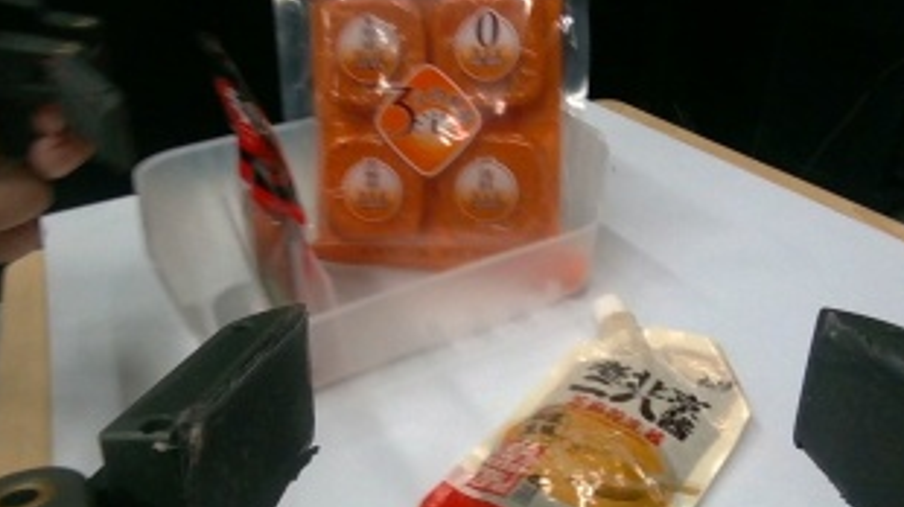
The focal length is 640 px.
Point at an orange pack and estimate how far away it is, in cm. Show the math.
Location: (435, 59)
Edges: (316, 116), (561, 116)
Span in the image = 561 - 316 = 245 px
Physical span: about 14.5 cm
Depth = focal length * physical span / span in the image = 640 * 14.5 / 245 = 37.9 cm
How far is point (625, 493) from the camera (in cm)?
25.1
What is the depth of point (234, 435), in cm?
6.6
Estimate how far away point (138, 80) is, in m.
1.086
